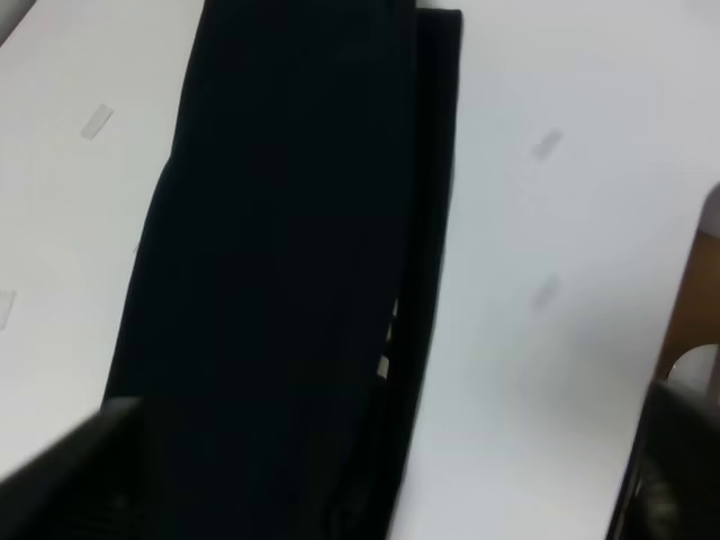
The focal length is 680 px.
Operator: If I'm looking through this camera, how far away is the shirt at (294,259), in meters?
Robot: 0.462 m.
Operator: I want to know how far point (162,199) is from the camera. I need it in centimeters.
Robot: 50.2 cm.
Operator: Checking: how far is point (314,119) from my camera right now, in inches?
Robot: 20.1 in.
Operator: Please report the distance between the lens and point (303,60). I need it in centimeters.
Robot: 53.7 cm.
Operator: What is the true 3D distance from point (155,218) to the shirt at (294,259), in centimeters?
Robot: 11.1 cm.
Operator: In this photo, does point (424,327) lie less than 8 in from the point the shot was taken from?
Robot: No.
